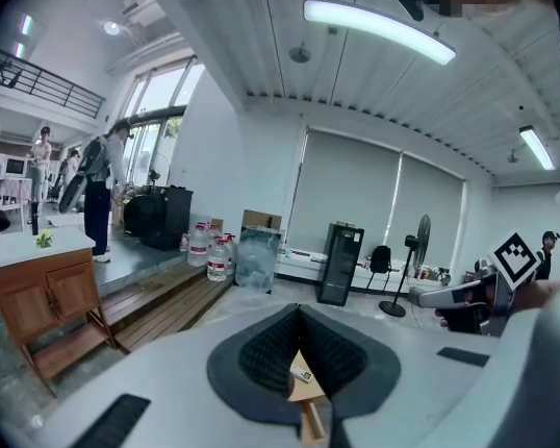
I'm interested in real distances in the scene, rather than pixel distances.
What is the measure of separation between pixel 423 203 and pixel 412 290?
1.622 m

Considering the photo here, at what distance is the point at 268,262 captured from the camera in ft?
6.419

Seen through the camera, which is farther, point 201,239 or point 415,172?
point 415,172

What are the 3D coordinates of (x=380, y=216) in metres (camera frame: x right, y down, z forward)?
(1.725, -0.144, 2.409)

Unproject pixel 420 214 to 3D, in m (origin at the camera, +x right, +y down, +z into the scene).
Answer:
(2.578, -0.203, 2.286)

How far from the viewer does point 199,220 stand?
2490mm

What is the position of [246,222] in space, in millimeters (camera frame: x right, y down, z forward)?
(-527, -25, 2455)

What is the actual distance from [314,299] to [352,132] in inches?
105.28

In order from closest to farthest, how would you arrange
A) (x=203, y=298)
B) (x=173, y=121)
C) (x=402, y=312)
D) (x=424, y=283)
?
(x=203, y=298) → (x=402, y=312) → (x=424, y=283) → (x=173, y=121)

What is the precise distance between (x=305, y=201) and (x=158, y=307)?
2.325 meters

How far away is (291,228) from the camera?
8.497 ft

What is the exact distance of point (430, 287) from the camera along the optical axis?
6.945 ft

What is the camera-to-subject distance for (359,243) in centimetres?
180.3

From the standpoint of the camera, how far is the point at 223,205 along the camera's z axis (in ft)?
8.389

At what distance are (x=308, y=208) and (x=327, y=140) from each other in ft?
4.026

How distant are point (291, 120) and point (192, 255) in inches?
98.91

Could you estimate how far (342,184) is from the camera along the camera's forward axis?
2.450 metres

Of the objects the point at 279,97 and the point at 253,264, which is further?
the point at 279,97

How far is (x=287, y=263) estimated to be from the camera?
2.470 m

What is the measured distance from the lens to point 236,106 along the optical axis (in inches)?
90.31

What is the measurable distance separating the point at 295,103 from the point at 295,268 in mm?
2691

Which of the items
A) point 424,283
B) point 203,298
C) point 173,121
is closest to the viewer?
point 203,298

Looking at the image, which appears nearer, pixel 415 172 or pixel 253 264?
pixel 253 264
